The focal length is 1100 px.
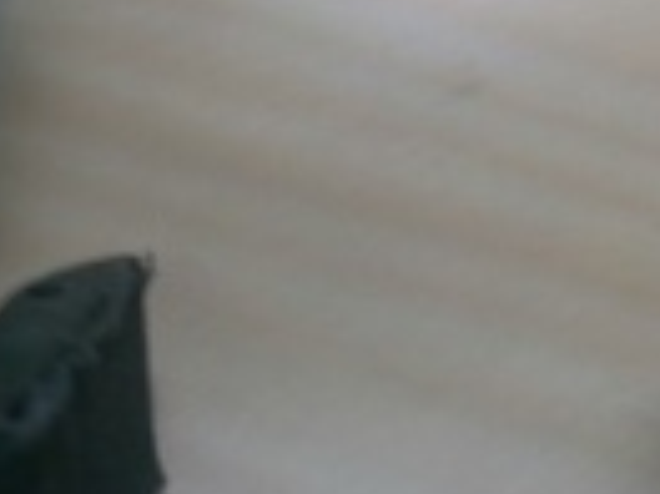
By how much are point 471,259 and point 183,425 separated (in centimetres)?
3.9

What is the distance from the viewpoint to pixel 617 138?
140mm

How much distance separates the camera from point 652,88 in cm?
14.5

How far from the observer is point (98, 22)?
0.141 m

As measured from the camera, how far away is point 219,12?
0.144 meters

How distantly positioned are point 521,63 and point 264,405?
0.192 feet

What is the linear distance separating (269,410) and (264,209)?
25 millimetres

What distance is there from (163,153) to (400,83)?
0.032 m

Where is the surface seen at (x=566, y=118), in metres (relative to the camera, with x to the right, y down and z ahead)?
(0.031, -0.017, 0.141)

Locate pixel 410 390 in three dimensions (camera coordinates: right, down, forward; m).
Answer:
(0.009, 0.016, 0.121)

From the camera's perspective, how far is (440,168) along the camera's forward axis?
0.443 ft

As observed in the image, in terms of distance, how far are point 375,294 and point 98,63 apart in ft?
0.151

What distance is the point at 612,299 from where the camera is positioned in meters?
0.128

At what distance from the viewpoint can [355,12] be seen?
14.6 centimetres

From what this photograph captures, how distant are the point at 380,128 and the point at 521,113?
0.019 m

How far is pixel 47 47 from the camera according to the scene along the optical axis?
0.139 meters

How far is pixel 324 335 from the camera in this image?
123 millimetres

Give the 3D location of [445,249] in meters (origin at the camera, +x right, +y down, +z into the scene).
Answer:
(0.014, 0.000, 0.129)
